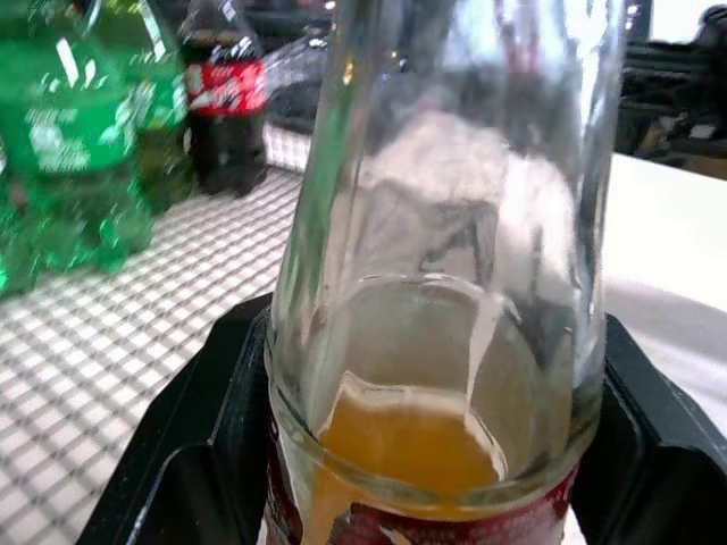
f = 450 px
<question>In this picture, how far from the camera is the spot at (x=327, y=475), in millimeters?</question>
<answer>59 mm, roughly.</answer>
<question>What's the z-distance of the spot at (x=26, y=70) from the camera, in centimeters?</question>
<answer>Around 22.1 cm.</answer>
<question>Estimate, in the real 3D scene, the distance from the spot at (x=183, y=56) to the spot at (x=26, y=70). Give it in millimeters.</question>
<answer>They're about 126 mm apart.</answer>
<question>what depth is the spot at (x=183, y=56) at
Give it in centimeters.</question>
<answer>About 32.7 cm from the camera.</answer>
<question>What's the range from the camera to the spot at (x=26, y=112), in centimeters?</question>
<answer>I'd say 22.7 cm.</answer>
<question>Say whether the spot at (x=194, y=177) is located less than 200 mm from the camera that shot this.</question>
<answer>No</answer>
